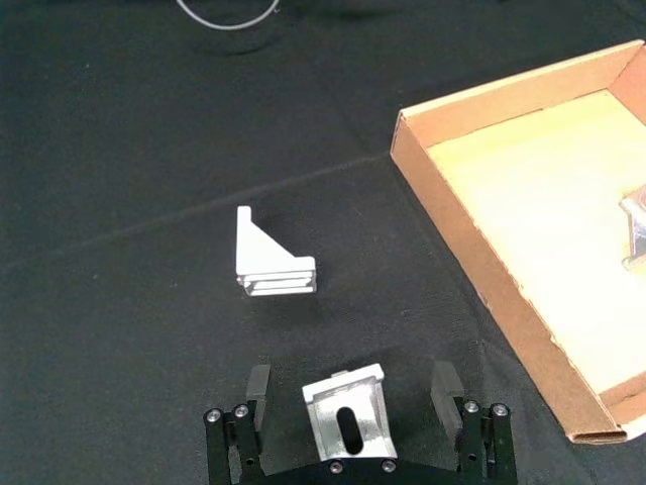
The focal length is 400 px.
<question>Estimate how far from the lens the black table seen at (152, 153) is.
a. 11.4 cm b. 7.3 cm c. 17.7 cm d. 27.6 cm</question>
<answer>d. 27.6 cm</answer>
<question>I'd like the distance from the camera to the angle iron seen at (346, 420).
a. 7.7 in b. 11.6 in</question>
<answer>a. 7.7 in</answer>
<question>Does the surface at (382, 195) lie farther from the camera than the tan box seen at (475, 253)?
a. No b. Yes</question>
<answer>b. Yes</answer>
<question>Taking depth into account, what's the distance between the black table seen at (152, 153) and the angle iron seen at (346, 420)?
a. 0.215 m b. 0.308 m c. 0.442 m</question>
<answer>a. 0.215 m</answer>
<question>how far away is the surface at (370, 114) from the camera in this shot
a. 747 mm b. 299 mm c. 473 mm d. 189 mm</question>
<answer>b. 299 mm</answer>
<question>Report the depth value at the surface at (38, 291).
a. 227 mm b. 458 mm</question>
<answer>a. 227 mm</answer>
